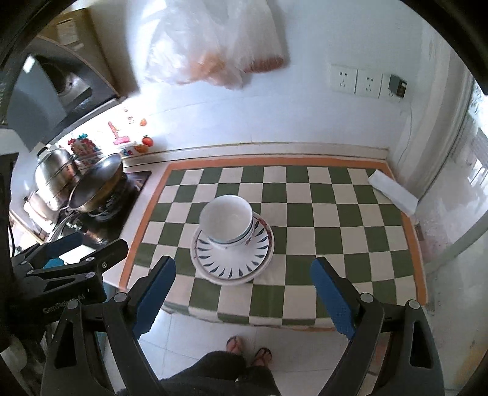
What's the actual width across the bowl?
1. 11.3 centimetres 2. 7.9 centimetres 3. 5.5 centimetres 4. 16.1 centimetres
1. 11.3 centimetres
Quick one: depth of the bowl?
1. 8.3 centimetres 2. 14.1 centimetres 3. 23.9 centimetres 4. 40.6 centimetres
4. 40.6 centimetres
